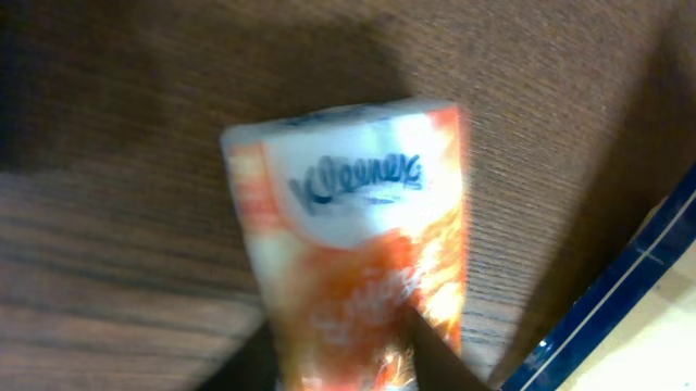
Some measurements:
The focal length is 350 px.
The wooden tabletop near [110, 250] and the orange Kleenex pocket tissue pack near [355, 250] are 2.6 inches apart.
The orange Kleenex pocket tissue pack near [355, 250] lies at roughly 3.0 inches from the camera.
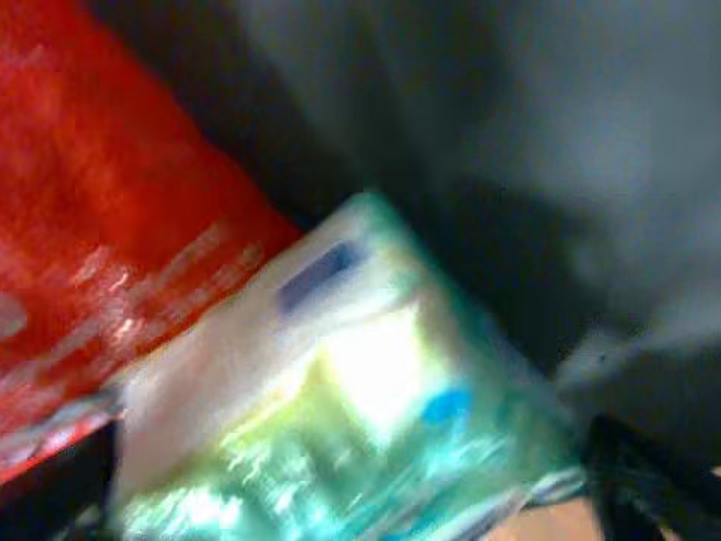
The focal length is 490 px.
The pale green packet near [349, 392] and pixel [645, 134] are 2.6 inches apart.
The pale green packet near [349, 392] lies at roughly 2.8 inches from the camera.
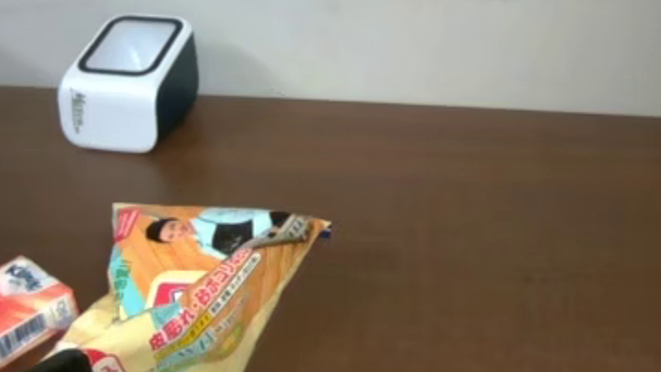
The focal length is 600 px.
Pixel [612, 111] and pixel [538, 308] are 13.5 inches apart.
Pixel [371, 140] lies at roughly 22.4 inches from the camera.
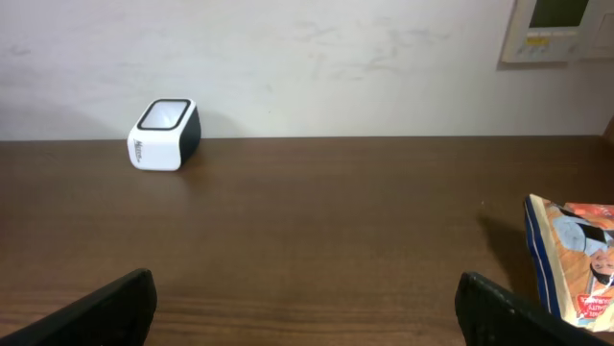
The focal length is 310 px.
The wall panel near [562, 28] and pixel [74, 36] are 33.7 inches apart.
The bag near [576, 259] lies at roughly 10.3 inches from the camera.
